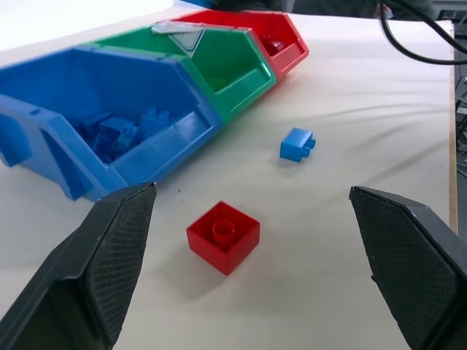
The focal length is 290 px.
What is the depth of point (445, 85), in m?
0.365
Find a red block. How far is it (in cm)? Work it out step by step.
Position in the image: (224, 235)
Opposite edges: (200, 217), (248, 253)
Size in the image = sqrt((248 - 200)^2 + (253 - 217)^2) = 60 px
Physical size: about 3.6 cm
Depth = focal length * physical size / size in the image = 290 * 3.6 / 60 = 17.4 cm
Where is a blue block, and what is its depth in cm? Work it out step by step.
Position in the image: (297, 145)
Opposite edges: (282, 140), (312, 149)
Size in the image = sqrt((312 - 282)^2 + (149 - 140)^2) = 31 px
Physical size: about 2.7 cm
Depth = focal length * physical size / size in the image = 290 * 2.7 / 31 = 25.3 cm
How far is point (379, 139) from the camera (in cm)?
27.5
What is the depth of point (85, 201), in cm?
22.5
